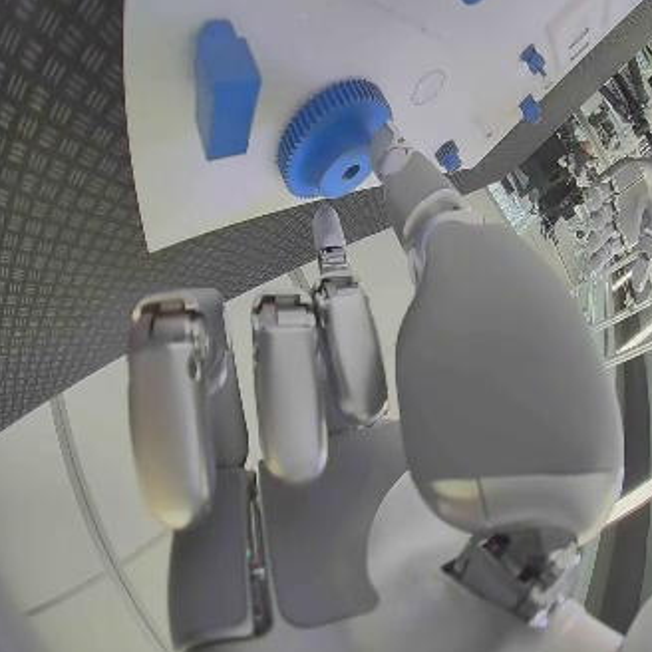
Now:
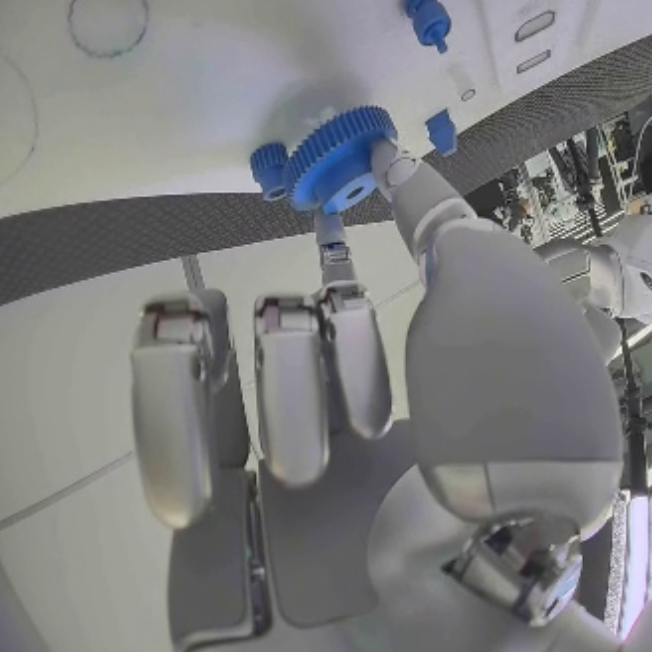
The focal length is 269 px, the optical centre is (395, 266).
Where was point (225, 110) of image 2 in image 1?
[439, 125]
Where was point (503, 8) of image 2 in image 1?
[562, 38]
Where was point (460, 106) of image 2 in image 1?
[538, 89]
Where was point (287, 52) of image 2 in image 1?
[473, 92]
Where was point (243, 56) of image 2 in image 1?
[458, 97]
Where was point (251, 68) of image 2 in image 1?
[458, 102]
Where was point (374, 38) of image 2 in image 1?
[506, 74]
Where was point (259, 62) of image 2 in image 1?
[462, 99]
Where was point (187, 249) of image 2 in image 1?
[364, 234]
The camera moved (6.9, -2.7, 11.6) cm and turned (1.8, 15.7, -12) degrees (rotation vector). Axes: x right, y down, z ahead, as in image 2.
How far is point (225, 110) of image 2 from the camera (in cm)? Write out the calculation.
Match in image 1: (439, 125)
Lens distortion: too large to triangulate
Depth by eye ≈ 9.4 cm
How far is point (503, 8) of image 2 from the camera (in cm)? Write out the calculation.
Match in image 1: (562, 38)
Lens distortion: too large to triangulate
Depth by eye ≈ 9.7 cm
